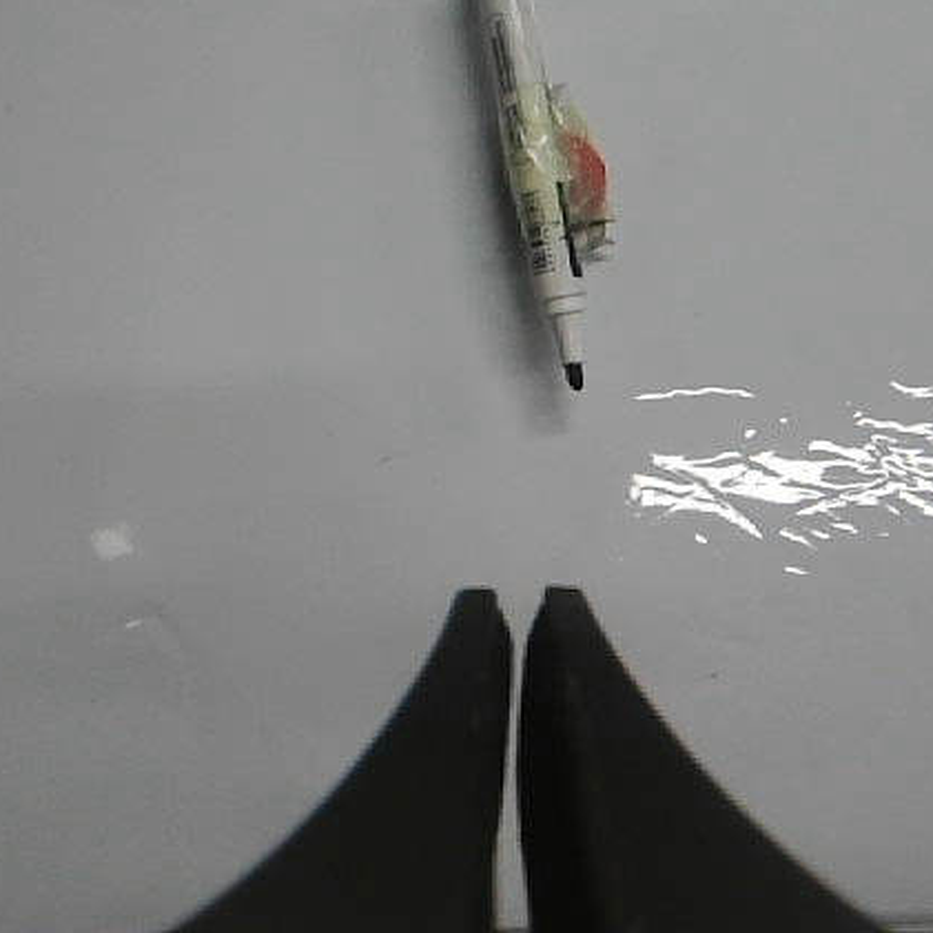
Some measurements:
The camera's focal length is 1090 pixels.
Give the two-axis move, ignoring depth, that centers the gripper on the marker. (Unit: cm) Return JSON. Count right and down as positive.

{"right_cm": 0.9, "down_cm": -1.3}

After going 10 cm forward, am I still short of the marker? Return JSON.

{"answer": true}

